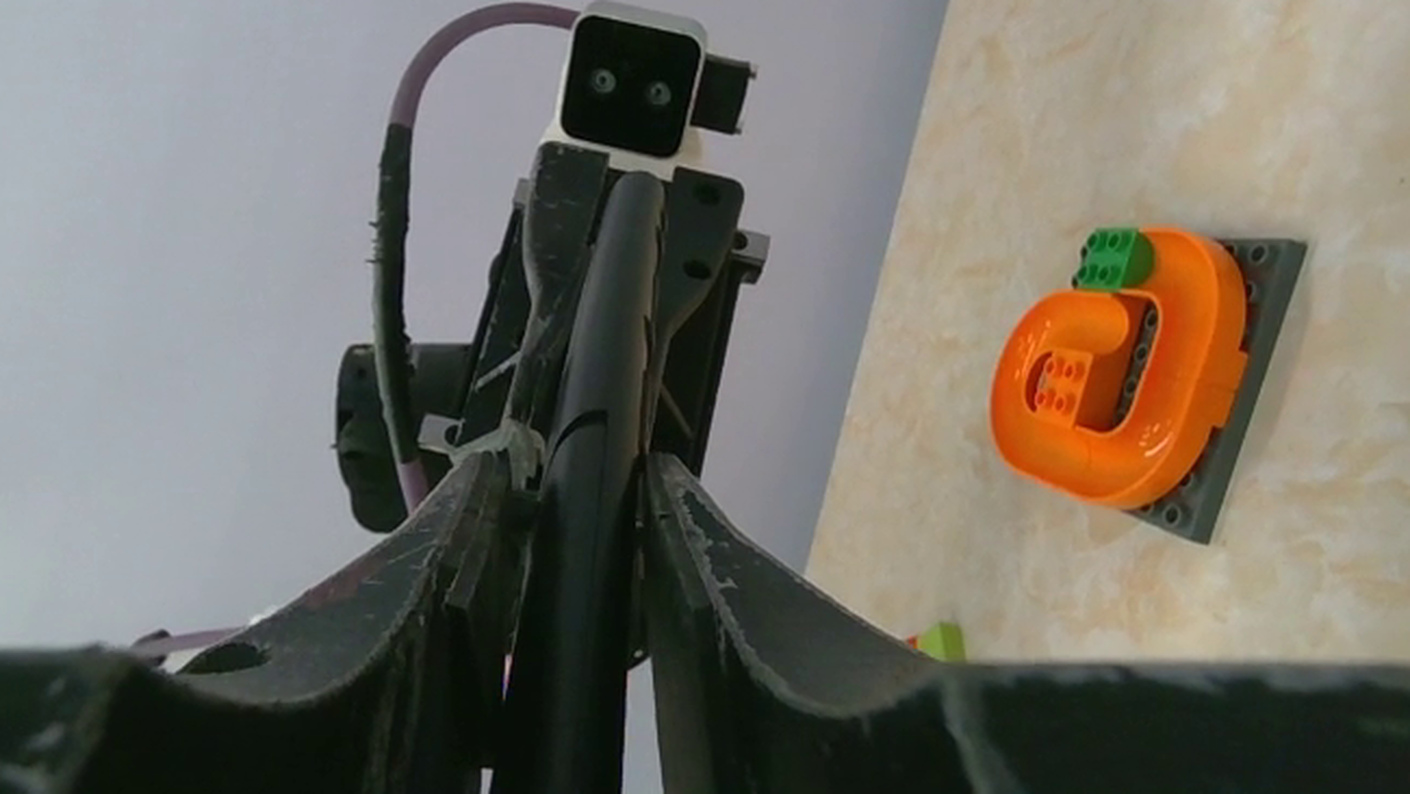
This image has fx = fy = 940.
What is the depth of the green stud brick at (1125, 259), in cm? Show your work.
Real span ≈ 3.2 cm
Endpoints: (1083, 259), (1152, 259)
Apparent span = 1152 - 1083 = 69 px
Depth = focal length * real span / apparent span = 940 * 3.2 / 69 = 43.6 cm
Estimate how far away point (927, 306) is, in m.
0.670
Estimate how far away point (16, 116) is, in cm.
72.4
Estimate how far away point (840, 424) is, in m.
0.824
